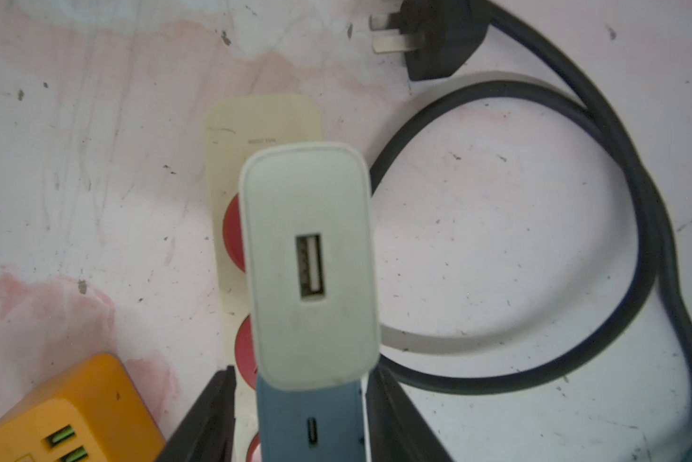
The real width of the white charger is roughly 2.5 centimetres.
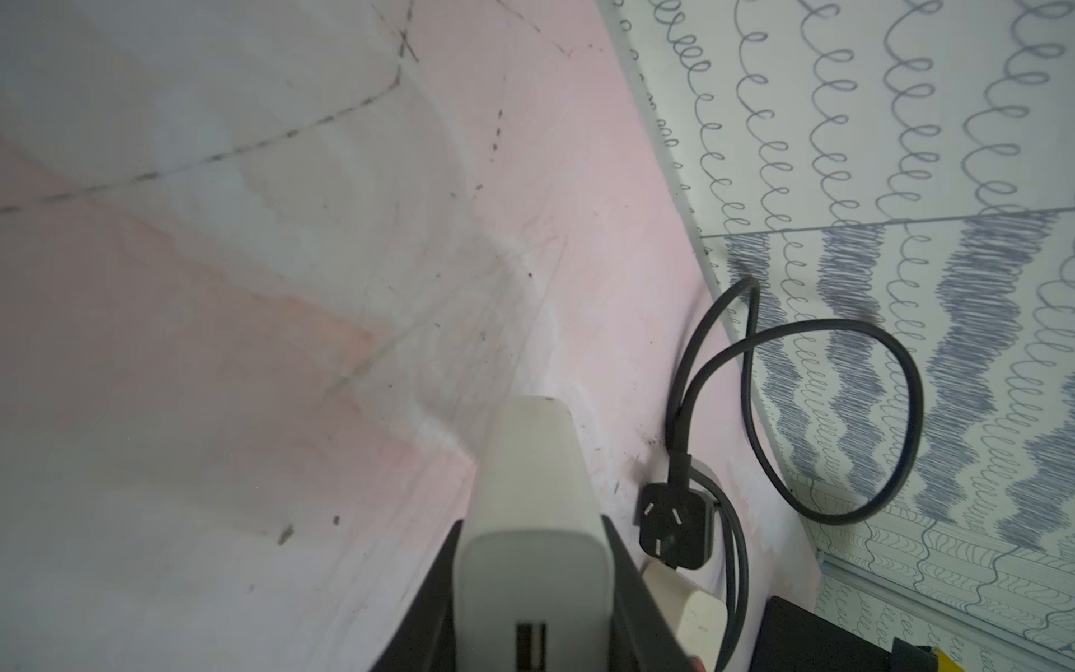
The real width of the black plug is roughly 3.6 centimetres.
